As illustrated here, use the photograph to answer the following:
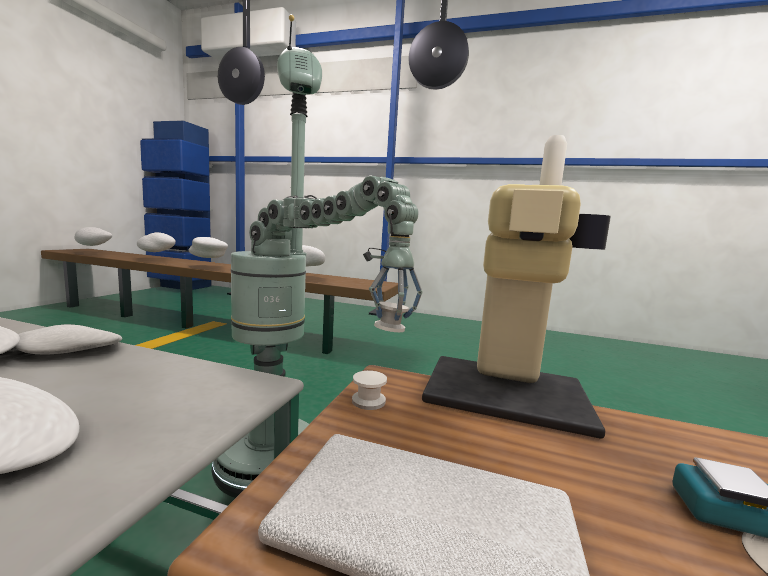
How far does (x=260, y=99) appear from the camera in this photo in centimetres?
558.7

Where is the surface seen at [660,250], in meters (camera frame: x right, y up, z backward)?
(3.308, 0.449, -4.286)

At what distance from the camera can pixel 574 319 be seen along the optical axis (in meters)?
4.681

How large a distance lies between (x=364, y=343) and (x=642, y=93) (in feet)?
13.993

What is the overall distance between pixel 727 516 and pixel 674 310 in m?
4.761

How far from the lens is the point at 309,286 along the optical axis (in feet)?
10.829

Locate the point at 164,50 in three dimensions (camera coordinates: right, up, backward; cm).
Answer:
(-328.4, 355.4, -536.1)

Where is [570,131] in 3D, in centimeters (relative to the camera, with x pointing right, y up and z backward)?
(228.5, 191.8, -439.1)

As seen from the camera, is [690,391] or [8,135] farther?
[8,135]

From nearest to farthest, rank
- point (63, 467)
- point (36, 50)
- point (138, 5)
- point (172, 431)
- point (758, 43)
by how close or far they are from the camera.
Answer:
point (63, 467), point (172, 431), point (758, 43), point (36, 50), point (138, 5)

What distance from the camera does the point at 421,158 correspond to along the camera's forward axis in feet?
15.877

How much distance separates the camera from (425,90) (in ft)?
15.851

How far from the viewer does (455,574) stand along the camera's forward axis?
45.3 cm

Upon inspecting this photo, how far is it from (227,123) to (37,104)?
2.290m

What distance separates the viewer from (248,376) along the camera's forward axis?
44.39 inches

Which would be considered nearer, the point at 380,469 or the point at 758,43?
the point at 380,469

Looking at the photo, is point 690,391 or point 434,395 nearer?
point 434,395

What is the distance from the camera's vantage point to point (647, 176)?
4.220 metres

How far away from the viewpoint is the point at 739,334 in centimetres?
417.1

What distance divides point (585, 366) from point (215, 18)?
21.557 feet

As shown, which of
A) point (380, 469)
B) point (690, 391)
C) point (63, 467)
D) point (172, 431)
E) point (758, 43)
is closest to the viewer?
point (380, 469)

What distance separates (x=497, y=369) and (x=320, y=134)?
5163 mm

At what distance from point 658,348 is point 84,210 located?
7.488m
